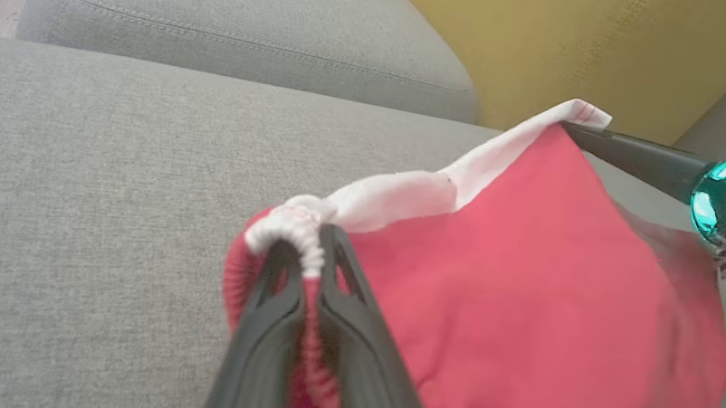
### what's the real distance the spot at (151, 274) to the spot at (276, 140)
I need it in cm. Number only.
12

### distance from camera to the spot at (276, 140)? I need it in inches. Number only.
10

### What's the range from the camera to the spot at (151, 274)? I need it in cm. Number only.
16

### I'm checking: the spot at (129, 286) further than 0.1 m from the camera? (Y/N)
Y.

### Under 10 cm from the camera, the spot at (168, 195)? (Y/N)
N.

